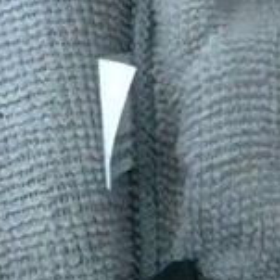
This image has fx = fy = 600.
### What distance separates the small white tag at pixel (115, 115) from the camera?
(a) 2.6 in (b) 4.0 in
(b) 4.0 in

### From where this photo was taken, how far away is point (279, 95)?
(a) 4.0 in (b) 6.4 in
(a) 4.0 in

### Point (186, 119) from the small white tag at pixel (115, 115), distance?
0.5 in

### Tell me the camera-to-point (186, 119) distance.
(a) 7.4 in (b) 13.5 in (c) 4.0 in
(c) 4.0 in

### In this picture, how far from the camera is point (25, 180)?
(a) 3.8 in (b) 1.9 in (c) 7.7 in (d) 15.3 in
(a) 3.8 in

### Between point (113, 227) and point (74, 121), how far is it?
0.7 in

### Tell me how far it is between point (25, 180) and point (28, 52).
0.8 in

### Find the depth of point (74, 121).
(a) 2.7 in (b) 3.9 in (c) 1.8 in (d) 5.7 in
(b) 3.9 in

